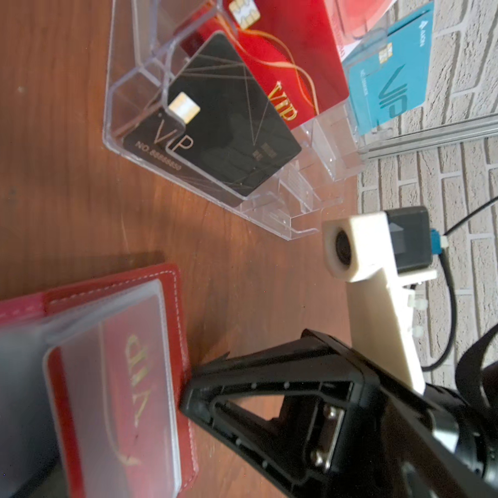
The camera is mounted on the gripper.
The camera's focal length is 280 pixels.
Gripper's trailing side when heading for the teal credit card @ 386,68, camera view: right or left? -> left
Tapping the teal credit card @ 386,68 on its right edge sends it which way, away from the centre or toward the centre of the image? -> toward the centre
